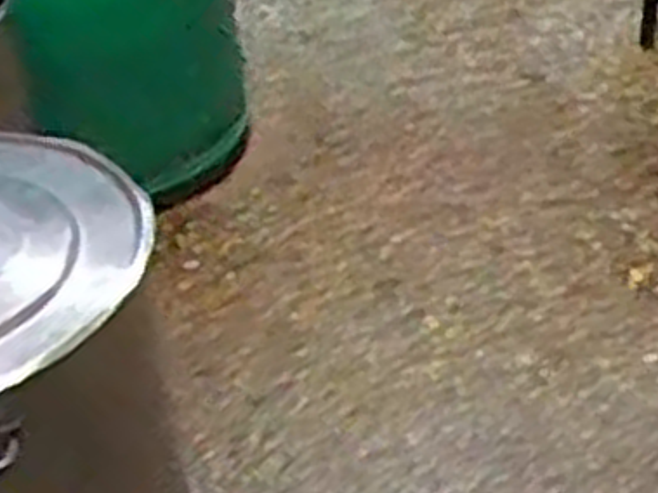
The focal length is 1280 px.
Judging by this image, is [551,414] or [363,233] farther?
[363,233]

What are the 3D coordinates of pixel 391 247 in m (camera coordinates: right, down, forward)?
(0.096, 0.001, 1.932)

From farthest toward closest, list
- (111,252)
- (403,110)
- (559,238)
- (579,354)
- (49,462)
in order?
(403,110) > (559,238) > (579,354) > (49,462) > (111,252)

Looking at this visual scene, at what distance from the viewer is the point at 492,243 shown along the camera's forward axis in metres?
1.933

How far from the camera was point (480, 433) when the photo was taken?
1.615 m

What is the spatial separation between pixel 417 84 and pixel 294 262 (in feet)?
2.040

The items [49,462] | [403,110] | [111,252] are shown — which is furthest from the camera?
[403,110]

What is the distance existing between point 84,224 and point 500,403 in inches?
25.88

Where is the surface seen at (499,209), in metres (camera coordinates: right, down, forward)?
(0.269, -0.059, 1.997)

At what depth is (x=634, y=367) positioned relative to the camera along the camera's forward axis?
1686mm

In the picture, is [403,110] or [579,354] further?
[403,110]

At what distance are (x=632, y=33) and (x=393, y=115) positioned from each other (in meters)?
0.493

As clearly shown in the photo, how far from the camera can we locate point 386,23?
2.605 metres

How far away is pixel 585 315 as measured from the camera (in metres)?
1.790

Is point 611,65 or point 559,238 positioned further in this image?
point 611,65

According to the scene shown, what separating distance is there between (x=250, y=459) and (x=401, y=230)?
1.677 ft

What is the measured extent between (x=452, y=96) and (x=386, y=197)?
0.393 metres

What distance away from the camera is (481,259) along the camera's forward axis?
6.264 feet

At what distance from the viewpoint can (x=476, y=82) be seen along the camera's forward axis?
2.397 m

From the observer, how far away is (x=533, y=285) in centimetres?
184.7

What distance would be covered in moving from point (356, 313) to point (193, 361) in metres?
0.250

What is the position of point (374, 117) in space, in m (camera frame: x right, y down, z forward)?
(0.082, -0.232, 2.290)

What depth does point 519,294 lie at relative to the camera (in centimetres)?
183.4
